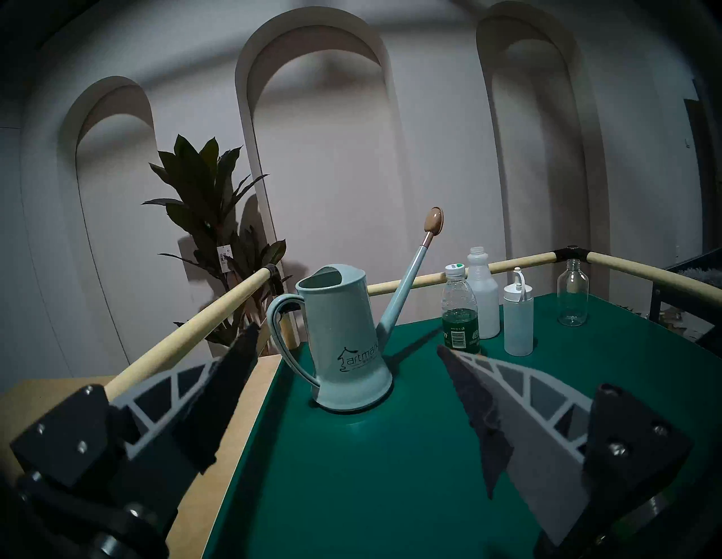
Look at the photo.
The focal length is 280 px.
Tell me how far into the scene the pale blue watering can at pixel x=343, y=347 sits, measured from the camera. In inches, please. Number only.
Answer: 16.0
the depth at point x=368, y=451, in inches? Number only.
Answer: 13.5
What's the z-distance of point x=246, y=40 from the camera, in inches? Number only.
Answer: 47.7
What's the depth of point x=319, y=47 in this frame, in inches? Number only.
Answer: 55.9
Find the difference in distance from the camera, point x=161, y=43 versus point x=140, y=379. In inches, please. Number only.
Answer: 38.8
